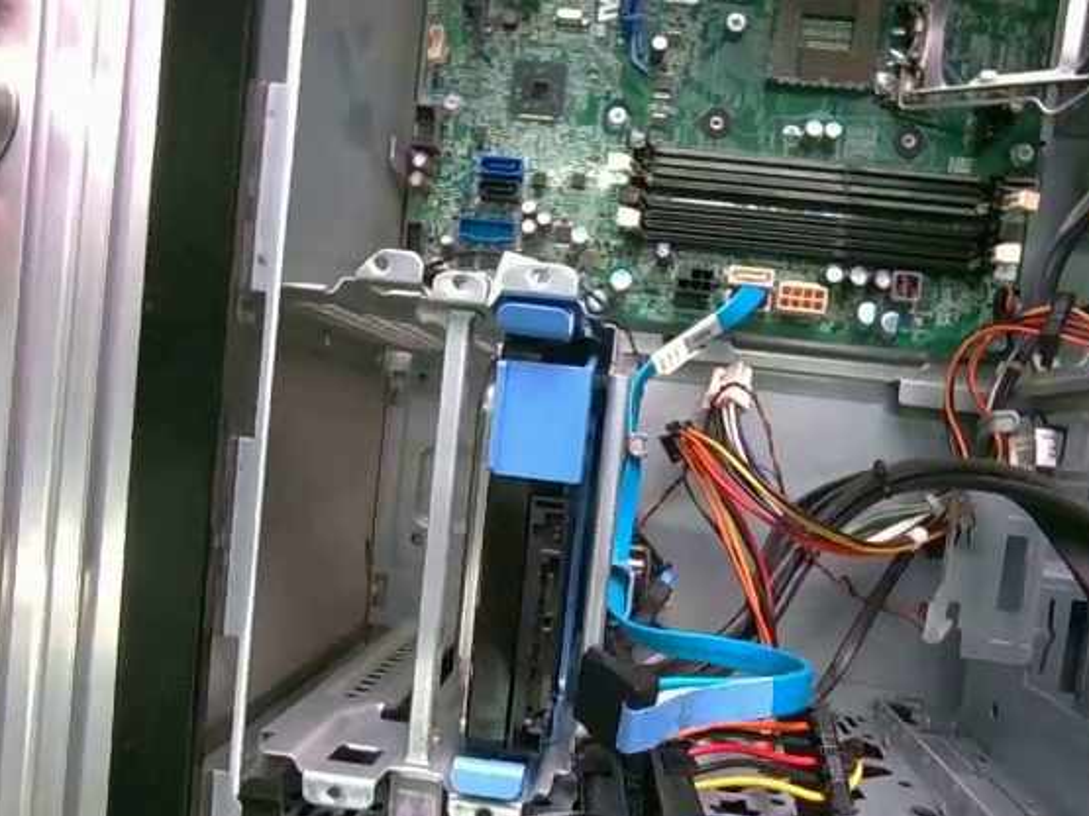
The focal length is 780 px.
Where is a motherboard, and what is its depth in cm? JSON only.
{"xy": [687, 152], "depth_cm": 30.8}
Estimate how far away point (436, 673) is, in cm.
18.8
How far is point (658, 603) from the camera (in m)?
0.315
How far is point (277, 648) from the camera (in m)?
0.238
